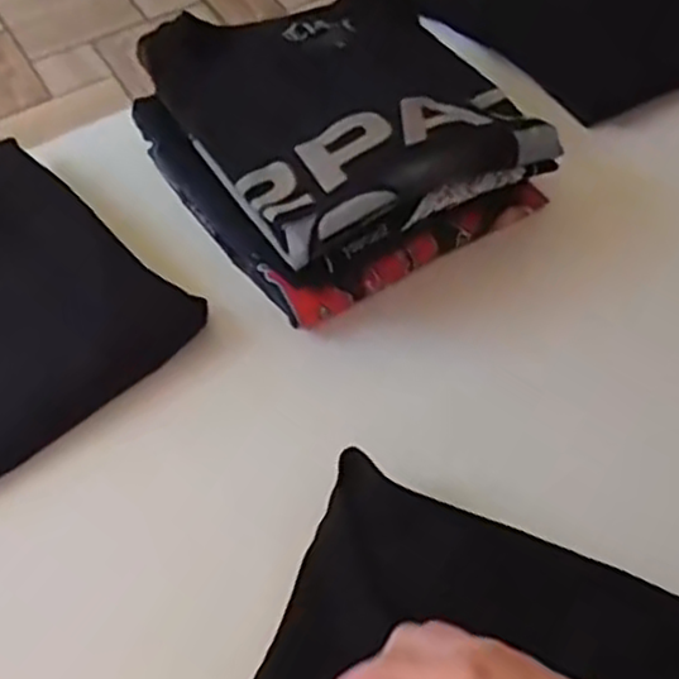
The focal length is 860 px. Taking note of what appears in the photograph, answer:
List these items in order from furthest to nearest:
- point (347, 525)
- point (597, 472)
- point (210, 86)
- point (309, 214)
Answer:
point (597, 472)
point (210, 86)
point (309, 214)
point (347, 525)

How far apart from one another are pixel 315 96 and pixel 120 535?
342 mm

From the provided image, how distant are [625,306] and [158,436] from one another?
518mm

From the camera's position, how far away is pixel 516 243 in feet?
2.869

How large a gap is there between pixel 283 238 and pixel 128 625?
0.877 feet

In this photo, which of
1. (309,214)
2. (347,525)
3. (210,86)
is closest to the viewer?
(347,525)

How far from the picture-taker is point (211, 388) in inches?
24.31

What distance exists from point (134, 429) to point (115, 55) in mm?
1550

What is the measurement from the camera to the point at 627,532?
0.985 m

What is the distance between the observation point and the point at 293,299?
0.623m

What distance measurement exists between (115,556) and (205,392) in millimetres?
127

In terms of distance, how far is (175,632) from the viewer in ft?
1.796

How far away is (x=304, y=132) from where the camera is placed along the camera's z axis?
0.616m

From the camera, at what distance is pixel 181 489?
0.581m

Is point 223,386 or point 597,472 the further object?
point 597,472

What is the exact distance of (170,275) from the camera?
66.7 cm

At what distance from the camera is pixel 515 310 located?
0.926 meters

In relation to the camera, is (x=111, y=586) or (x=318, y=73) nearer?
(x=111, y=586)

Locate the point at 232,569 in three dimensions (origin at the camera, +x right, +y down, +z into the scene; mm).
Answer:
(-71, 151, 567)

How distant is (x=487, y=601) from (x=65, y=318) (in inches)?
13.84

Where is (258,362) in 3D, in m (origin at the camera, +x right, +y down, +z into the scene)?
(-0.060, 0.017, 0.632)

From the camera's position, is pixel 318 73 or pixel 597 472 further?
pixel 597 472

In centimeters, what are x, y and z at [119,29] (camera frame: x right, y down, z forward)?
(-52.4, -73.8, 204.1)
